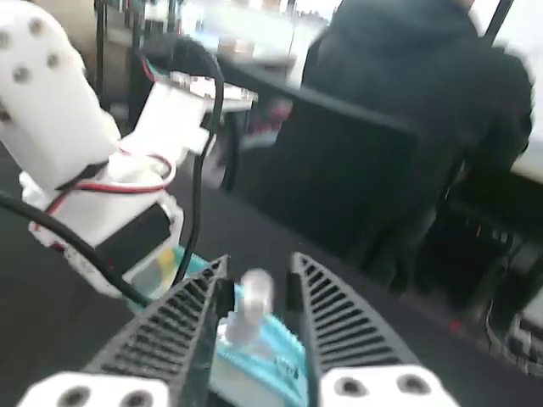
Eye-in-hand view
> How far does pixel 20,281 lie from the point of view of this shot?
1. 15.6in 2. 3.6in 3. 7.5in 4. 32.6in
1
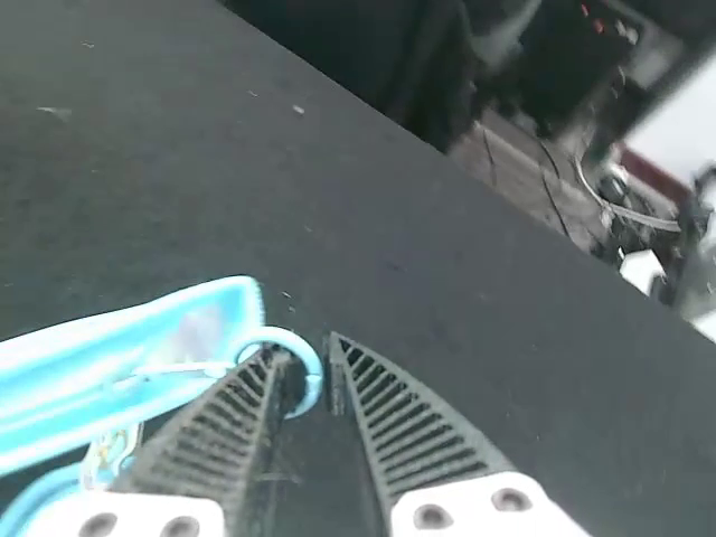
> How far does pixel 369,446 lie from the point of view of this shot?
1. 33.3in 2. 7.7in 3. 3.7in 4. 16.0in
3
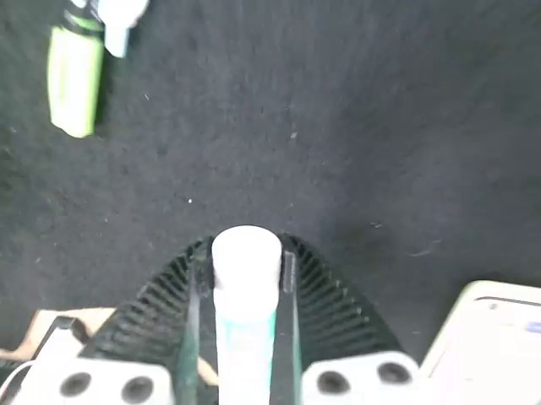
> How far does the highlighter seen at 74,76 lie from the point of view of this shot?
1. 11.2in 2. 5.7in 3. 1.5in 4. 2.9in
2
